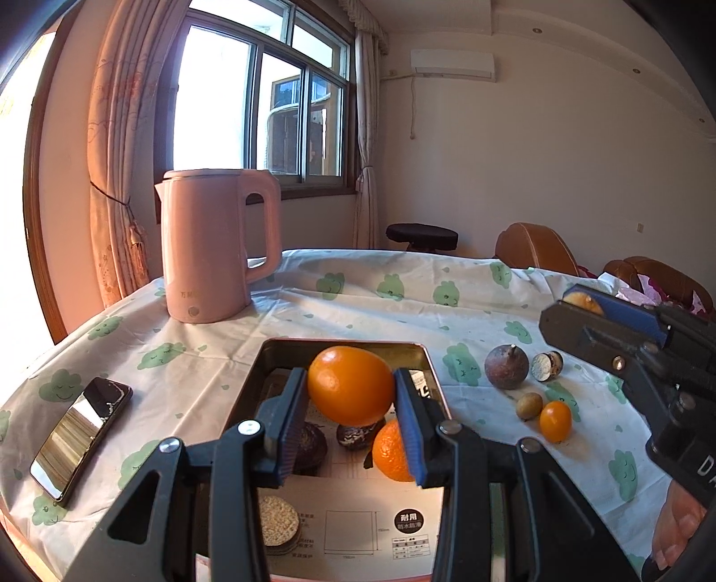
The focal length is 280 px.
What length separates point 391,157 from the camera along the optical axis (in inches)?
92.23

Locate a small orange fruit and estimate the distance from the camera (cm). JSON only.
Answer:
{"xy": [556, 420], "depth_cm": 17.1}

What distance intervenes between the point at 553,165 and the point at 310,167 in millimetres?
2152

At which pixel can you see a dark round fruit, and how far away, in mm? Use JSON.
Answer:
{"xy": [507, 367], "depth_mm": 232}

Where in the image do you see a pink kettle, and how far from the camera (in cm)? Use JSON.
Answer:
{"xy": [215, 244], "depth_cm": 33.2}

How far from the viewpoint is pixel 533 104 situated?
154.8 cm

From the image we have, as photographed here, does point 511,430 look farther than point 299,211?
No

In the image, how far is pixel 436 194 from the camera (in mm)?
2321

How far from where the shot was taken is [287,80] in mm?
1345

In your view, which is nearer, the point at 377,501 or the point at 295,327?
the point at 377,501

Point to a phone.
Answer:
(81, 437)

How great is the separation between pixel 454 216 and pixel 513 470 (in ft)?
8.553

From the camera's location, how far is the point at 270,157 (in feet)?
4.830

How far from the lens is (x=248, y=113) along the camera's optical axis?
3.754ft

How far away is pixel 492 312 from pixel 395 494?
0.343 metres

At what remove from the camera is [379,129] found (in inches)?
88.38

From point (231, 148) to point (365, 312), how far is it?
1.323 m

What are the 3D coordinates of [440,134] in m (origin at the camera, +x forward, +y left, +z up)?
(2.072, -0.838, 1.596)

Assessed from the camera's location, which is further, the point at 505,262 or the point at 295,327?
the point at 505,262

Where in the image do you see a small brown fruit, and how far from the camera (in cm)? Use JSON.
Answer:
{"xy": [529, 405], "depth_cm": 20.1}

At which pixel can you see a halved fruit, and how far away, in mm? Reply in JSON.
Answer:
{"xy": [547, 366], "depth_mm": 245}

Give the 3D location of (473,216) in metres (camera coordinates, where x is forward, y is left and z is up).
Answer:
(2.251, -1.141, 0.826)

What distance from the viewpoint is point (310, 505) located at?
14.4cm
